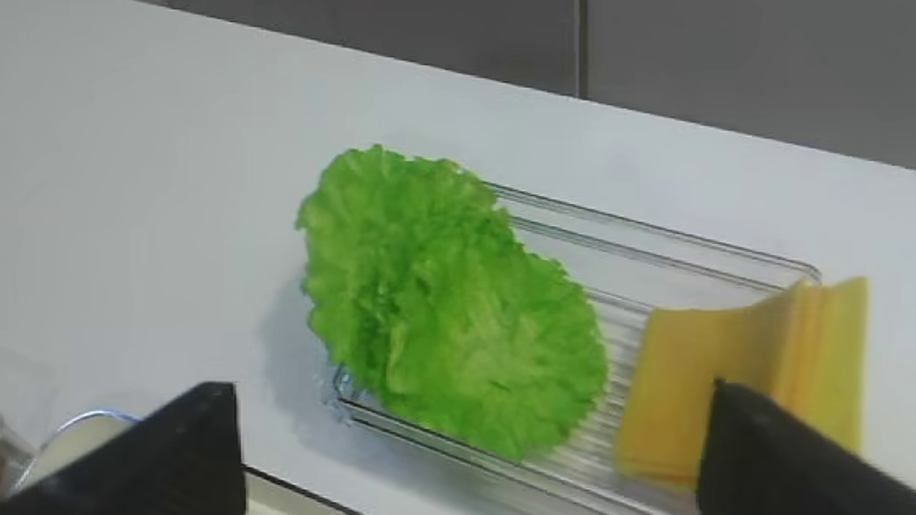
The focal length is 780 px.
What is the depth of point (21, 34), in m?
0.618
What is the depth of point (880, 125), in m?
0.811
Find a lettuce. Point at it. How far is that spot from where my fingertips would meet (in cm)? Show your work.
Where the fingertips would meet: at (472, 441), depth ≈ 12.2 cm
Lettuce: at (468, 330), depth ≈ 37.9 cm
Ahead = object depth - fingertip depth = 37.9 - 12.2 = 25.7 cm
Right of the fingertips ≈ -0.3 cm
Down from the fingertips ≈ -0.1 cm
Total distance = √(ahead² + right² + down²) = √(25.7² + (-0.3)² + (-0.1)²) = 25.7 cm
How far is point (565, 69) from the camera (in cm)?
91.4
